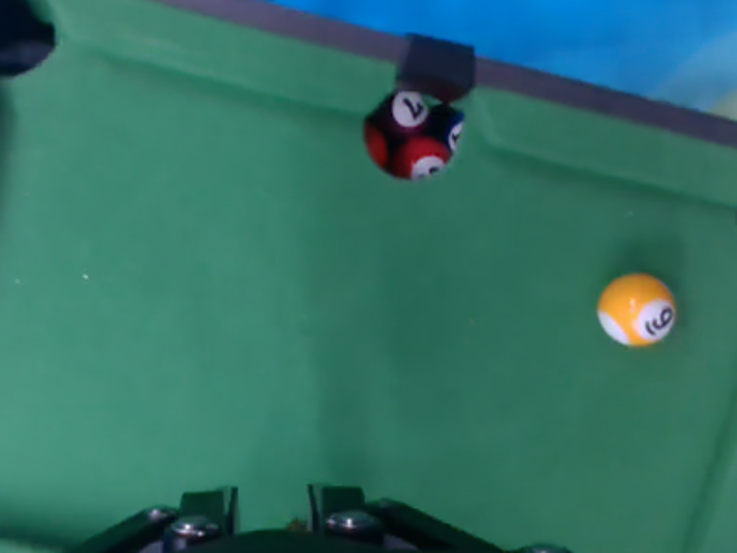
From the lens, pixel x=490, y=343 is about 32.0 cm away.
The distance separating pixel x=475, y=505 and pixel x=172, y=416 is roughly 12.1 cm.
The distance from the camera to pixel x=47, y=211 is 28.5 cm.
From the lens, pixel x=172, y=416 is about 30.5 cm away.
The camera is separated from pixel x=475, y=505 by 33.0 cm.
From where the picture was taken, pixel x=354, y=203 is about 30.3 cm away.
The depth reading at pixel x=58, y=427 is 29.8 cm.
